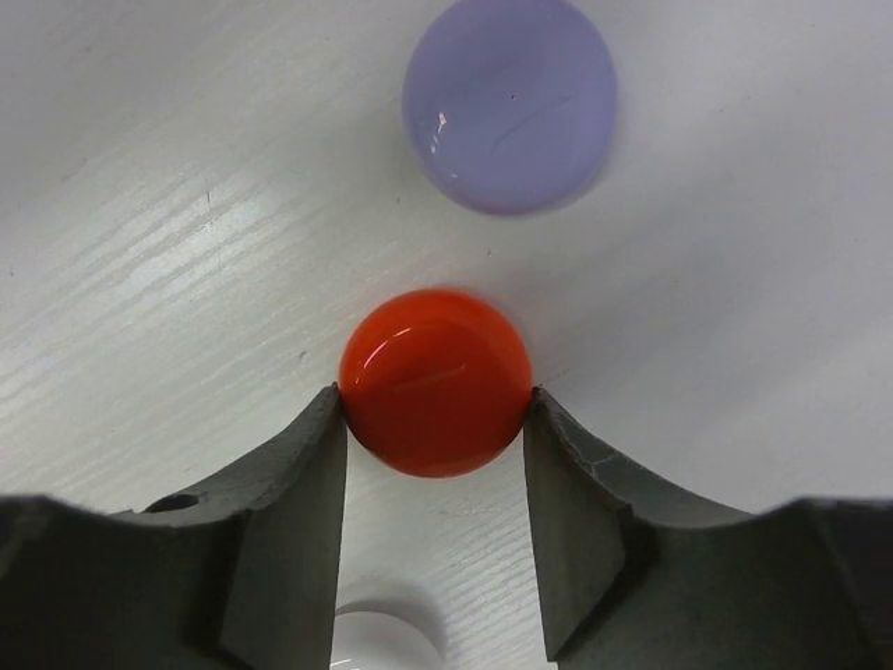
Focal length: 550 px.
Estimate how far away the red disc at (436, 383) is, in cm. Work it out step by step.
True size ≈ 4.8 cm
Opposite edges: (415, 291), (457, 474)
Size in the image = √((457 − 415)² + (474 − 291)²) = 188 px
Distance from the camera = focal length × true size ÷ size in the image = 550 × 4.8 ÷ 188 = 14.0 cm
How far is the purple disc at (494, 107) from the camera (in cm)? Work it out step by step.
True size ≈ 4.8 cm
Opposite edges: (403, 107), (616, 107)
Size in the image = 616 − 403 = 213 px
Distance from the camera = focal length × true size ÷ size in the image = 550 × 4.8 ÷ 213 = 12.4 cm
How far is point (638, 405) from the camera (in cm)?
15.3
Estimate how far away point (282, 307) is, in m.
0.147
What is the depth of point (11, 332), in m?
0.148
